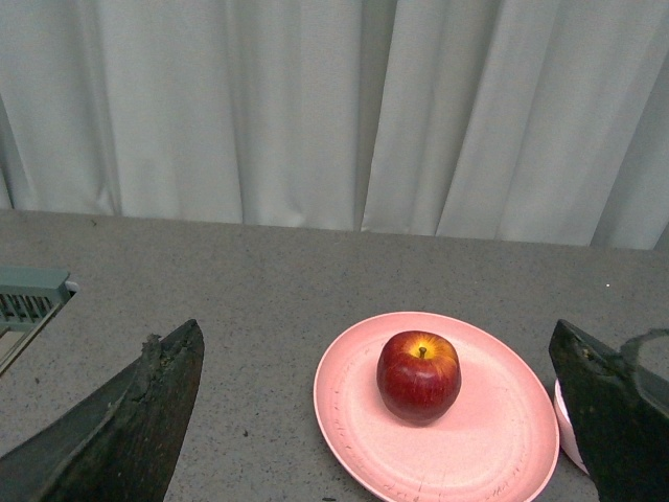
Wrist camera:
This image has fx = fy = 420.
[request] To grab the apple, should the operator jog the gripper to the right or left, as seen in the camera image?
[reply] Right
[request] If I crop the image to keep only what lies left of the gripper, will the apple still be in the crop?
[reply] No
